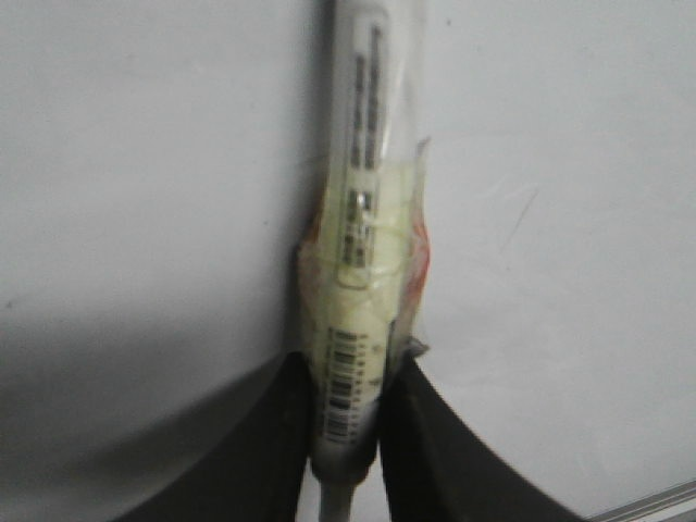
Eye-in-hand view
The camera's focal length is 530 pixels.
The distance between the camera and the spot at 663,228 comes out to 0.15 meters.
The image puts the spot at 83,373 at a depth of 0.12 meters.
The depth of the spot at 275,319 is 0.12 meters.
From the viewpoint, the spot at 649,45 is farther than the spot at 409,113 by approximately 0.02 meters.
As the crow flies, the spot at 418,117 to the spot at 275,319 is 0.06 meters.
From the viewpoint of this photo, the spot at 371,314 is 0.10 meters away.
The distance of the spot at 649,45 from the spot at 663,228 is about 0.05 meters.
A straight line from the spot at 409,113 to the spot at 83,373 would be 0.09 meters long.
